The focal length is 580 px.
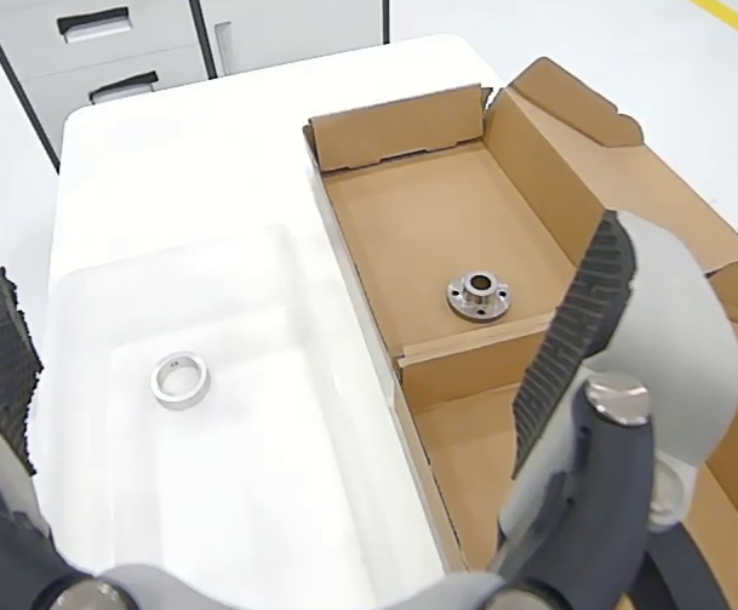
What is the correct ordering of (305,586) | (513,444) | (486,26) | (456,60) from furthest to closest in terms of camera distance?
(486,26) > (456,60) > (513,444) > (305,586)

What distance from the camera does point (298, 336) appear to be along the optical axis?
530 millimetres

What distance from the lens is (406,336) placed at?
20.73 inches

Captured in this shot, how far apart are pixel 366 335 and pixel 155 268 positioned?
0.231m

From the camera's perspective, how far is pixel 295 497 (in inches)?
17.55

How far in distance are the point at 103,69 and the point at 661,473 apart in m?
1.183

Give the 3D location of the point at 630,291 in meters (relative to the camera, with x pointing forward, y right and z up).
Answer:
(0.087, 0.037, 0.002)

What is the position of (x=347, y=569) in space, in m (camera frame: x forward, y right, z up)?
(0.417, -0.018, -0.177)

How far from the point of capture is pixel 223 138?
2.336ft

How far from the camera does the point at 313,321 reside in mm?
539

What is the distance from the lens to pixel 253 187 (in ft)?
2.146

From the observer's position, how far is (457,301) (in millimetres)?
540

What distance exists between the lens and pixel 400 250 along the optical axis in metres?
0.589

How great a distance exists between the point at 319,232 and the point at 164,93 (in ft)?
1.223

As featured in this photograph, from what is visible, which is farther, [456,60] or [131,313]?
[456,60]

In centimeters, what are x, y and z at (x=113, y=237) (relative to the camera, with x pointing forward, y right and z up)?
(61.2, -28.4, 7.3)

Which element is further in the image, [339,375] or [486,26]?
[486,26]

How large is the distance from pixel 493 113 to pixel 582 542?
657mm

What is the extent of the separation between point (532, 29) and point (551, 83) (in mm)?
1692

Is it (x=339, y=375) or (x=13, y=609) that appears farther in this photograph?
(x=339, y=375)

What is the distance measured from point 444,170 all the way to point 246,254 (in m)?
0.244

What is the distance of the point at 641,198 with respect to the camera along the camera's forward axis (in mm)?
671

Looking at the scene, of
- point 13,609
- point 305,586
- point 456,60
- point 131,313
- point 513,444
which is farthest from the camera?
point 456,60
